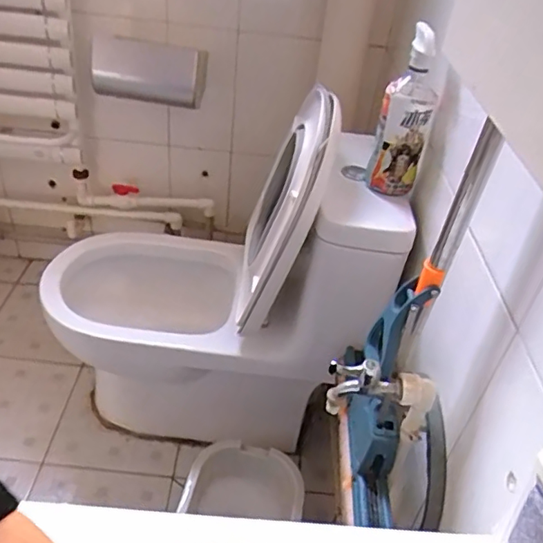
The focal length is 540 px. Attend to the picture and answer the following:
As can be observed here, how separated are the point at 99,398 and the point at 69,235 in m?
0.571

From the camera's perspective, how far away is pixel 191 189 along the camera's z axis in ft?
5.494

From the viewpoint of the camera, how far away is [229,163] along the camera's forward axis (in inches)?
64.57

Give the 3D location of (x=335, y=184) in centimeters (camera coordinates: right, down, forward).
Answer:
(12.3, -16.8, 104.9)

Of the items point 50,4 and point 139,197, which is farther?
point 139,197

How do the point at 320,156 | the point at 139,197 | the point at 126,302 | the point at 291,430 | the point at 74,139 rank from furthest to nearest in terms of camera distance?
the point at 139,197 → the point at 74,139 → the point at 126,302 → the point at 291,430 → the point at 320,156

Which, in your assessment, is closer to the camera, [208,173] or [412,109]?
[412,109]

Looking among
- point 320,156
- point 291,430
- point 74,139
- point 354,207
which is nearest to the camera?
point 320,156

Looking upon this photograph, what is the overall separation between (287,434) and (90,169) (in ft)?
3.199

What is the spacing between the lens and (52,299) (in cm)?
111.5

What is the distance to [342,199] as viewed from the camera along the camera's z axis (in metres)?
1.045

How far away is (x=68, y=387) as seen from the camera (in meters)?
1.481

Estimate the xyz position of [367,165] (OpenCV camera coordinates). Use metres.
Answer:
(0.181, -0.200, 1.025)

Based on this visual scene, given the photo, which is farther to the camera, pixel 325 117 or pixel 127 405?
pixel 127 405

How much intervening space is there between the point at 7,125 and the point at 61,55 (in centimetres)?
32.8

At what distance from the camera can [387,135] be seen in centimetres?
93.8

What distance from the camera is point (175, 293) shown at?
54.10 inches

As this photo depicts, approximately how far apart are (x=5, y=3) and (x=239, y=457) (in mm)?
1196

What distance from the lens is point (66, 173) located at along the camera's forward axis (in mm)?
1596

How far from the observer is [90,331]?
1.073 m

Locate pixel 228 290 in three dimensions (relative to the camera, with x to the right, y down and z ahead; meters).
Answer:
(-0.107, 0.047, 1.345)

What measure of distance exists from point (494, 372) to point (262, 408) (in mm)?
637

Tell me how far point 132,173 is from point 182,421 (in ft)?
2.495
